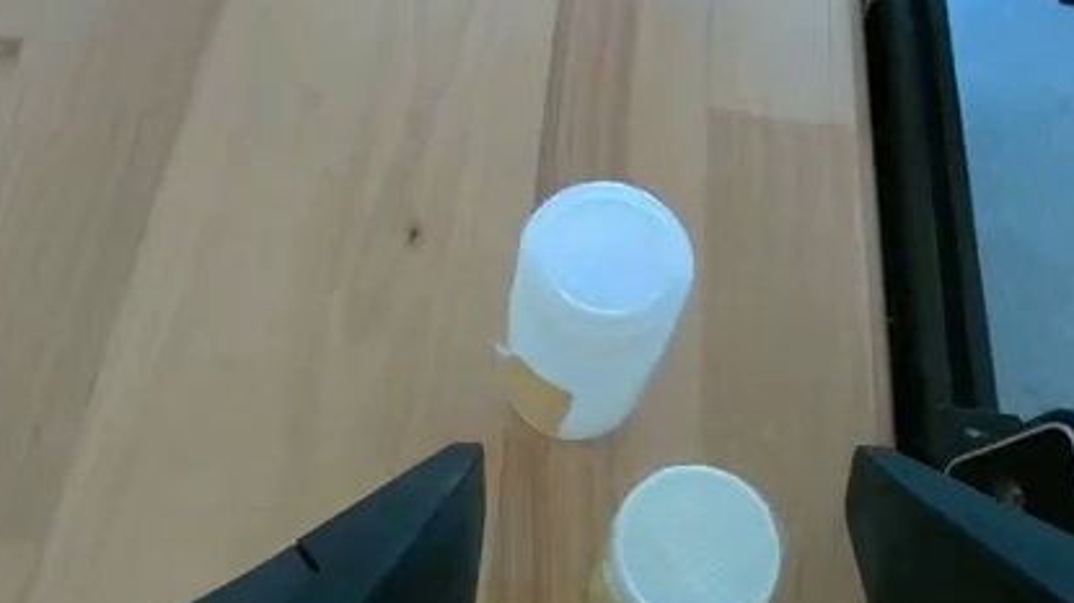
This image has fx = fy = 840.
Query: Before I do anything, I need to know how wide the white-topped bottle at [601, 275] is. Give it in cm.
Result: 3.1 cm
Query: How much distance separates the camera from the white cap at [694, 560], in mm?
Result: 130 mm
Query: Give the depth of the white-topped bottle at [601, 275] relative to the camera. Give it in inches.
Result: 5.9 in
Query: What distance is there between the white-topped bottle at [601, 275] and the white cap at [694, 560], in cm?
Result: 5.2 cm
